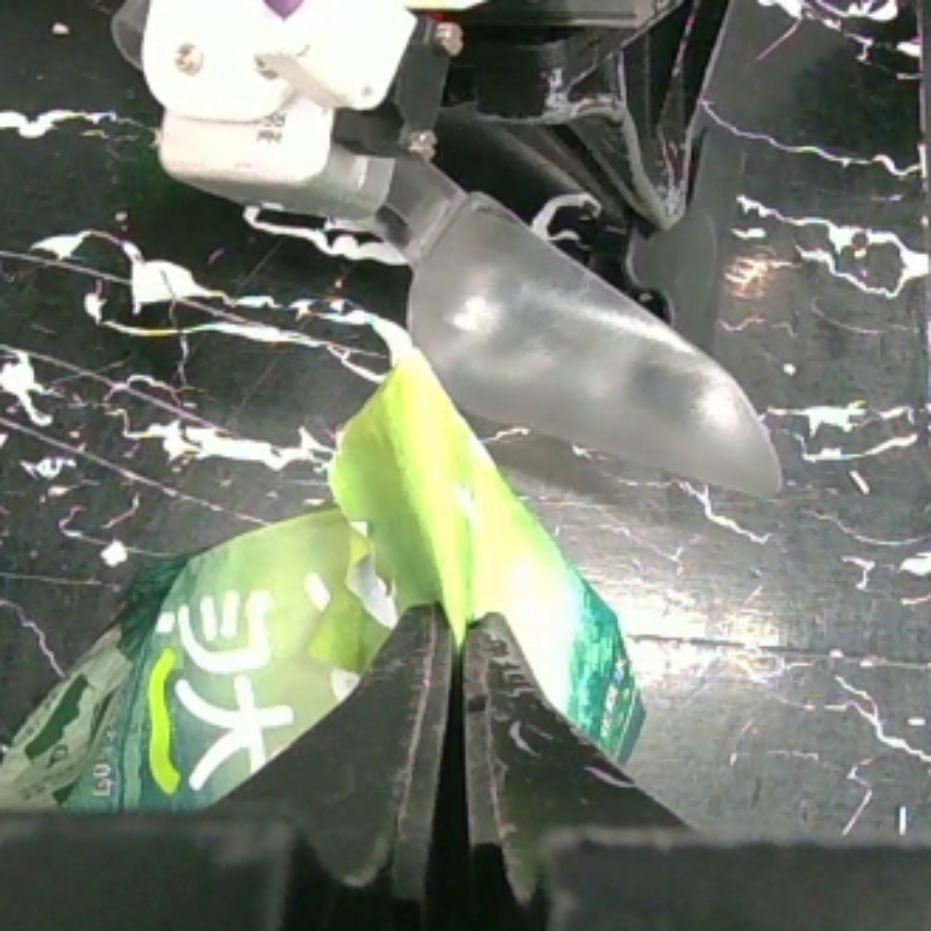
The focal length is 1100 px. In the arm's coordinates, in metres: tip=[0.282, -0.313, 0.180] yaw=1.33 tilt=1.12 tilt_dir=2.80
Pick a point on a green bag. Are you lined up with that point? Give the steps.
Green bag: at (249, 636)
Going straight down, the gripper lands at: (335, 707)
Gap right in the picture ≈ -0.027 m
Gap up in the picture ≈ 0.004 m
Picture right, in the arm's axes = (cos(yaw), sin(yaw)) = (cos(1.33), sin(1.33)) = (0.238, 0.971)
Picture up, in the arm's axes = (-sin(yaw), cos(yaw)) = (-0.971, 0.238)
Move = gap right × picture right + gap up × picture up = -0.027 × (0.238, 0.971) + 0.004 × (-0.971, 0.238) = (-0.010, -0.025) m
Goal = tip + move = (0.282, -0.313) + (-0.010, -0.025) = (0.272, -0.338) m
Distance to move = √((-0.010)² + (-0.025)²) = 0.027 m
Lined up (within 0.02 m)? 0.027 ≥ 0.02, so no
